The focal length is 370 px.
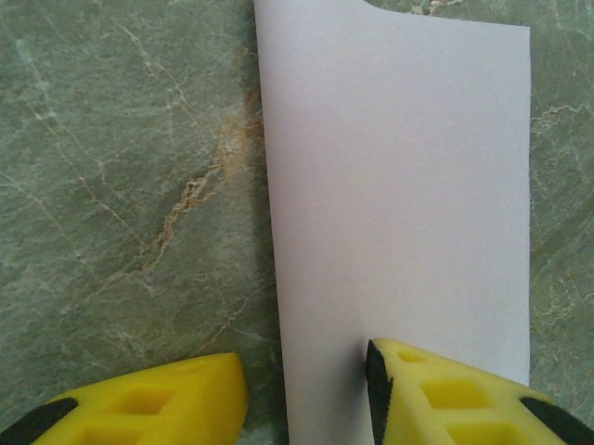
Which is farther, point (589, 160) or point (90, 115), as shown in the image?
point (589, 160)

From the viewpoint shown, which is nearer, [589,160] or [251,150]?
[251,150]

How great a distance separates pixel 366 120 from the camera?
9.6 cm

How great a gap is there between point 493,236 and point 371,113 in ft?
0.191

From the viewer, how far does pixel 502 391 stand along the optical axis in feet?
0.208

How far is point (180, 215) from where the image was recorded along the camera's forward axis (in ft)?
0.271

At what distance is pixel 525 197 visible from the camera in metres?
0.120

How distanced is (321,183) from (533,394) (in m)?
0.061

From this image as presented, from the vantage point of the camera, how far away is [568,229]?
0.423ft

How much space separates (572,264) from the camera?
0.431 ft

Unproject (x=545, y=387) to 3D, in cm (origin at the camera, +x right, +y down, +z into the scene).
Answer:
(9.2, 6.0, 13.2)

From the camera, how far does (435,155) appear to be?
0.105 metres

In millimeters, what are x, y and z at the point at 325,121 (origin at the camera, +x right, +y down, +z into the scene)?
(8, -26, 92)

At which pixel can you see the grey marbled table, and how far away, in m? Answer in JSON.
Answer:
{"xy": [112, 185], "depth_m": 0.077}

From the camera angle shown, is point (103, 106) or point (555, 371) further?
point (555, 371)

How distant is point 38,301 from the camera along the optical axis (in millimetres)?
74

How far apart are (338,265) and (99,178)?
0.197 feet

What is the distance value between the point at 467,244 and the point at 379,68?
0.059m
